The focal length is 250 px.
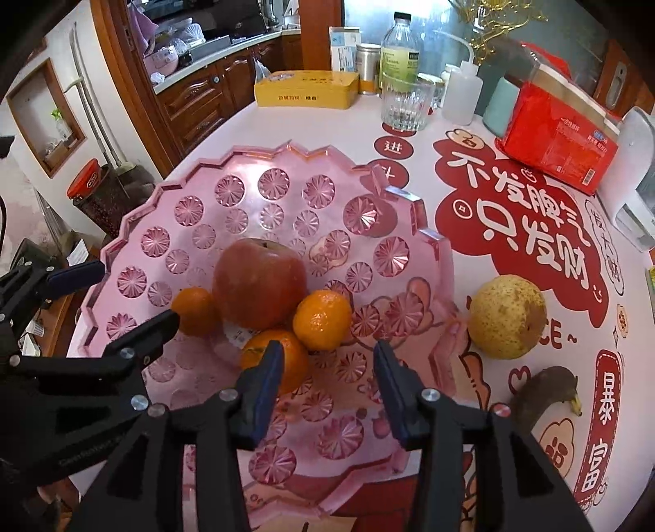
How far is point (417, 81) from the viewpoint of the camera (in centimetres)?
33.6

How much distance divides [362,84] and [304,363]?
1.676 ft

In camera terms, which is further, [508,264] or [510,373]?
[508,264]

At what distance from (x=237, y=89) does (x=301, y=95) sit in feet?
4.126

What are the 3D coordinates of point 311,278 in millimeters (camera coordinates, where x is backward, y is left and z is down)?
(-209, 14, -3)

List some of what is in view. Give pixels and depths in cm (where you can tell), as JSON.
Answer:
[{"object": "dark overripe banana", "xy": [544, 393]}, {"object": "apple", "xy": [259, 285], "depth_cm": 14.8}, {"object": "speckled yellow pear", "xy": [507, 323], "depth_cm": 13.9}]

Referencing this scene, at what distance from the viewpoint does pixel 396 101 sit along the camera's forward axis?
11.64 inches

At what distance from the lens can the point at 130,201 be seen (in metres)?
0.916

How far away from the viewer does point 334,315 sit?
0.496ft

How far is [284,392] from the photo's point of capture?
0.147 metres

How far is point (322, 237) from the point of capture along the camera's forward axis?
0.208 metres

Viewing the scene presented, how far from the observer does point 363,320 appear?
174 millimetres

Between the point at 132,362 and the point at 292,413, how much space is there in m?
0.104

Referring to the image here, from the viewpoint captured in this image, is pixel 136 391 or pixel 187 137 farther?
pixel 187 137

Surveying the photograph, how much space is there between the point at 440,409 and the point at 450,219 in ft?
0.758

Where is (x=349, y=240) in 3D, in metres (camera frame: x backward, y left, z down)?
(-0.196, -0.017, -0.033)

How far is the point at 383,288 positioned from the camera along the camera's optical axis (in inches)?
6.75

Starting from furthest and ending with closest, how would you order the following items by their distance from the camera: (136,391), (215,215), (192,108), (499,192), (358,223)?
(192,108), (499,192), (215,215), (358,223), (136,391)
